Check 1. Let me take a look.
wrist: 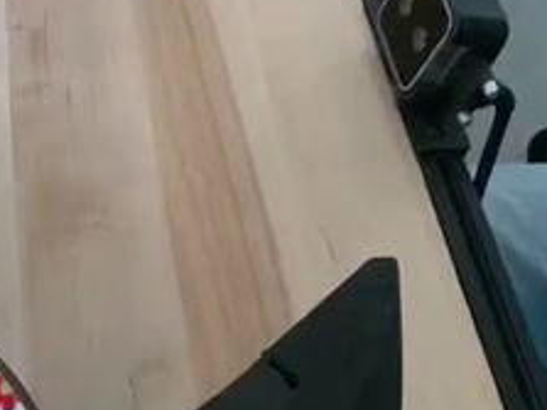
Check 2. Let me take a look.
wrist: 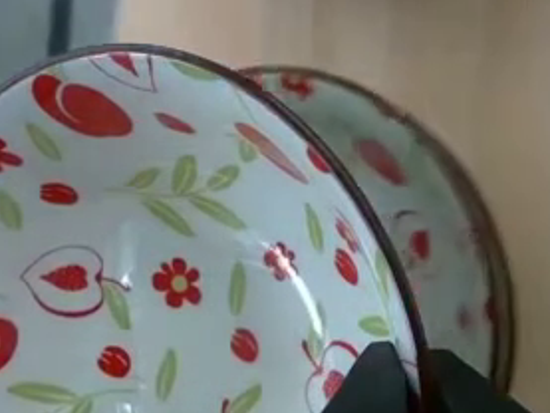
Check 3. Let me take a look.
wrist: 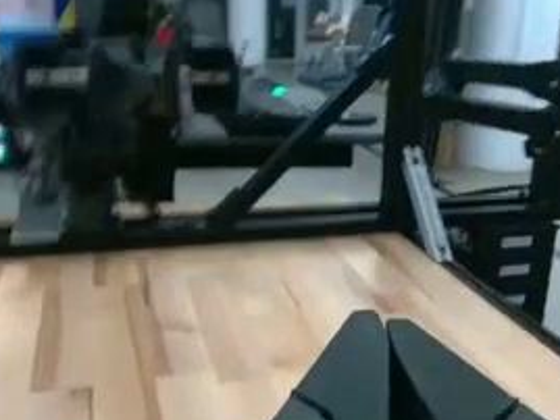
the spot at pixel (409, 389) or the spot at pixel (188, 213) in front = the spot at pixel (409, 389)
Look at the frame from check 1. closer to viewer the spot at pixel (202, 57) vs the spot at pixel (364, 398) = the spot at pixel (364, 398)
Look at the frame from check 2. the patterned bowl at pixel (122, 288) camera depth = 16.2 cm
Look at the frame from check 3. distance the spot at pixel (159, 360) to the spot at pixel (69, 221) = 27.8 cm
